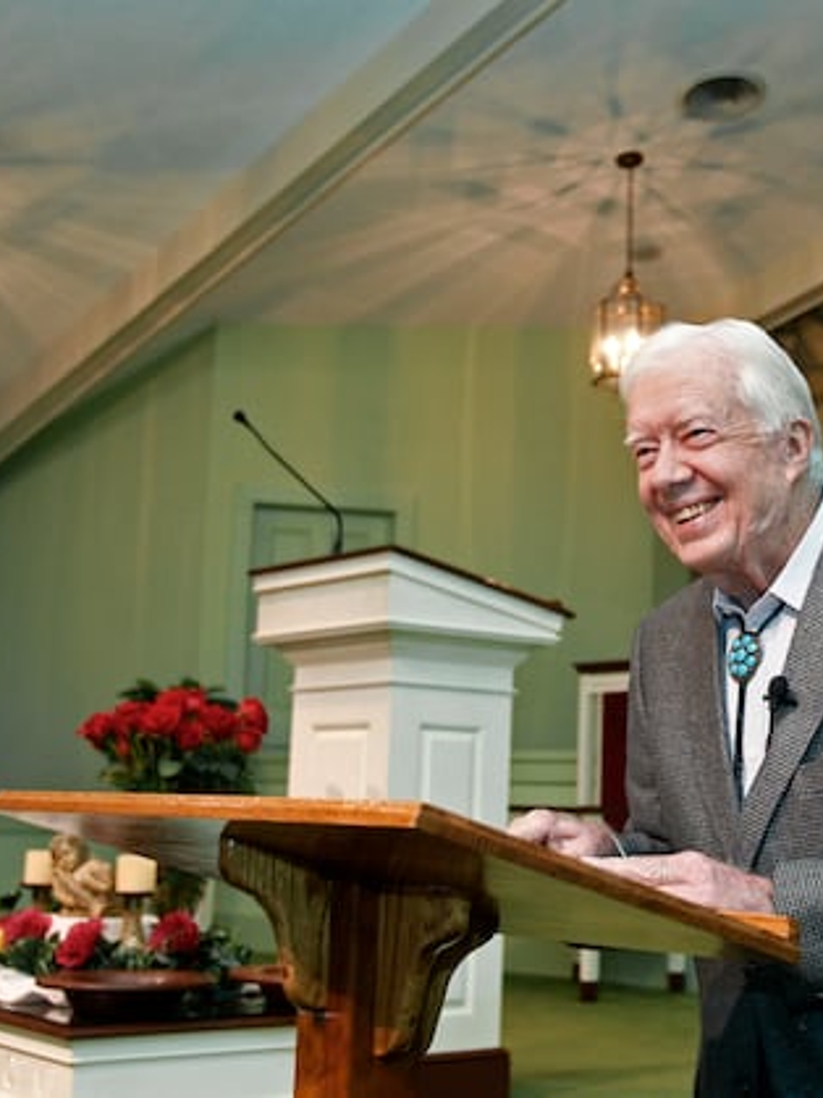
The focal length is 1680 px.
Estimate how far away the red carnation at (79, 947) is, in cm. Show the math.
Opposite edges: (98, 918), (64, 970)
Actual size ≈ 9.7 cm
Size in the image = sqrt((98 - 64)^2 + (970 - 918)^2) = 62 px
Depth = focal length * actual size / size in the image = 1680 * 9.7 / 62 = 262.8 cm
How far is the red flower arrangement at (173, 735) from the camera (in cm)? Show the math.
Opposite edges: (78, 732), (268, 732)
Actual size ≈ 36.5 cm
Size in the image = 268 - 78 = 190 px
Depth = focal length * actual size / size in the image = 1680 * 36.5 / 190 = 322.7 cm
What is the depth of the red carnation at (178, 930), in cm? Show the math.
Opposite edges: (148, 937), (202, 937)
Actual size ≈ 8.6 cm
Size in the image = 202 - 148 = 54 px
Depth = focal length * actual size / size in the image = 1680 * 8.6 / 54 = 267.6 cm
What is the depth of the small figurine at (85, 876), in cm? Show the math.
Opposite edges: (77, 837), (77, 917)
Actual size ≈ 14.8 cm
Size in the image = 917 - 837 = 80 px
Depth = focal length * actual size / size in the image = 1680 * 14.8 / 80 = 310.8 cm
